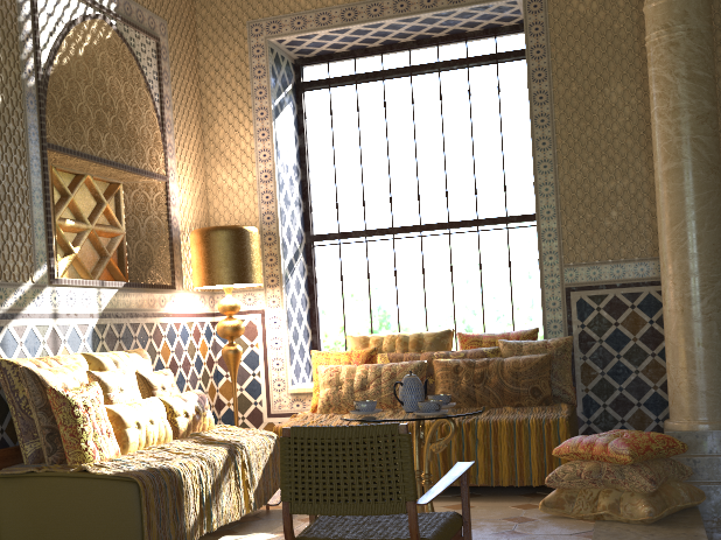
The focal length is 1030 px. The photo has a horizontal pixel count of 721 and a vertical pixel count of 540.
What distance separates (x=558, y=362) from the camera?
34.0 ft

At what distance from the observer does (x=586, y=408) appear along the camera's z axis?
10758 millimetres

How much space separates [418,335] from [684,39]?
150 inches

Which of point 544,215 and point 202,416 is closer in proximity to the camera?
point 202,416

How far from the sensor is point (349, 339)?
1124cm

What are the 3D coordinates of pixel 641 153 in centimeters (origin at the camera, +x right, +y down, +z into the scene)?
(279, -115, 1073)

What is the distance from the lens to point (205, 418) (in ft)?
30.7

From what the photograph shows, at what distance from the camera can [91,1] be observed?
955 cm

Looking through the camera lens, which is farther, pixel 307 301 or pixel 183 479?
pixel 307 301

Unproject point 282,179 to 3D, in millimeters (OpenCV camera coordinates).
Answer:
(-896, -1042, 11929)

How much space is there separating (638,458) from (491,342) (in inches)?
109

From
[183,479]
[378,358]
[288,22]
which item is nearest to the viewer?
[183,479]

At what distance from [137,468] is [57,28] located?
405 cm

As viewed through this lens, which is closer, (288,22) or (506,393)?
(506,393)

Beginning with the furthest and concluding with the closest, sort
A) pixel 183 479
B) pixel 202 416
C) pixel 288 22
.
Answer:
pixel 288 22, pixel 202 416, pixel 183 479

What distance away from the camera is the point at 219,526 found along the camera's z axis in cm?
812

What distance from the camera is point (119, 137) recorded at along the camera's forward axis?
32.4 feet

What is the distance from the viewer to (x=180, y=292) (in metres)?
11.0

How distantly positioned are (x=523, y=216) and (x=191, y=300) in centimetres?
386

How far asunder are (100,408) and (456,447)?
140 inches

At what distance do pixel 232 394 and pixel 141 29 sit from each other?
3.89 meters

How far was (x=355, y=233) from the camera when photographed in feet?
40.8

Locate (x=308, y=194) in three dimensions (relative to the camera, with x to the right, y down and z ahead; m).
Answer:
(-0.64, -0.91, 12.60)
